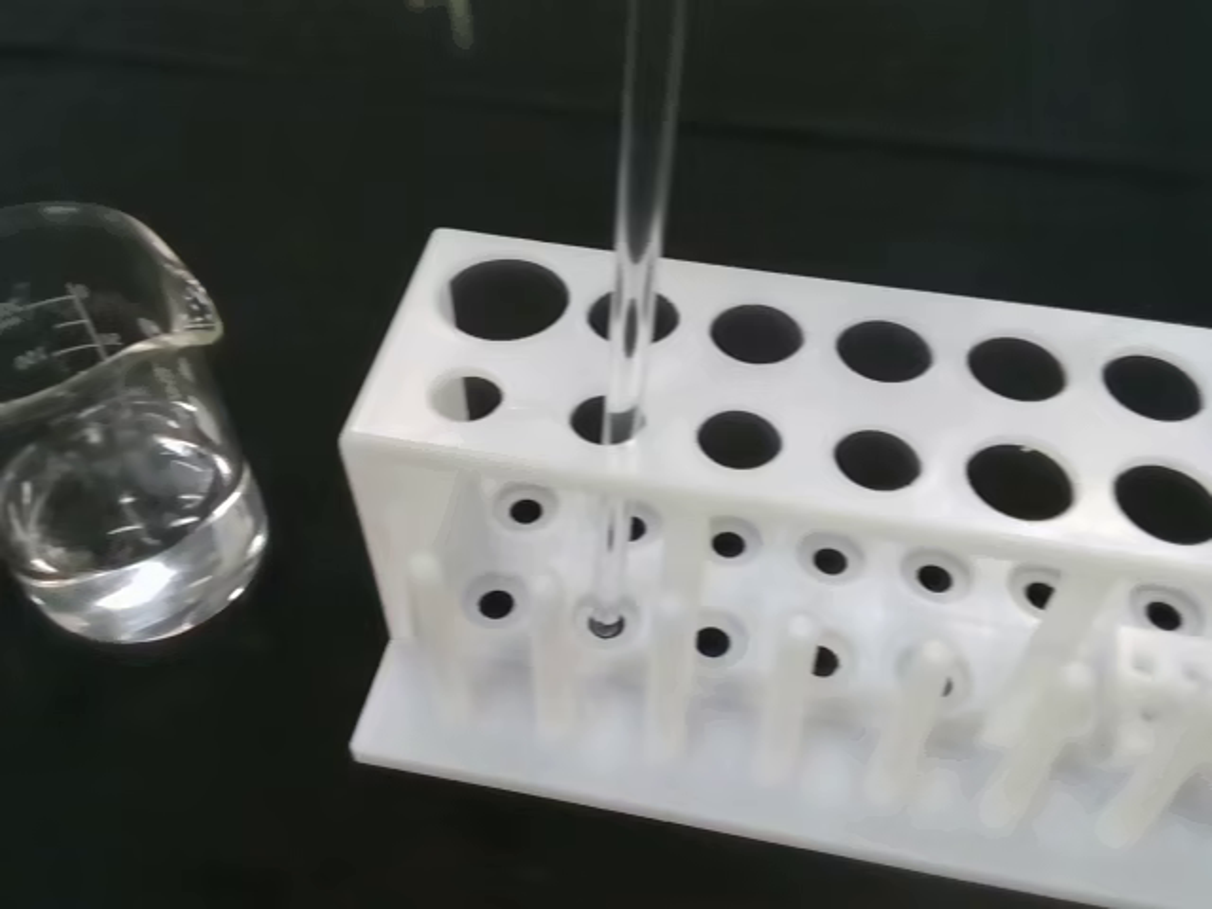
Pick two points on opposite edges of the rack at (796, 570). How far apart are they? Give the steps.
Real span ≈ 13.2 cm
Opposite edges: (754, 836), (826, 280)
Span in the image = √((826 - 754)² + (836 - 280)²) = 561 px
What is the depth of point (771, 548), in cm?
32.5
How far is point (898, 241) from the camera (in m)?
0.42
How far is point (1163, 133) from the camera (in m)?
0.46
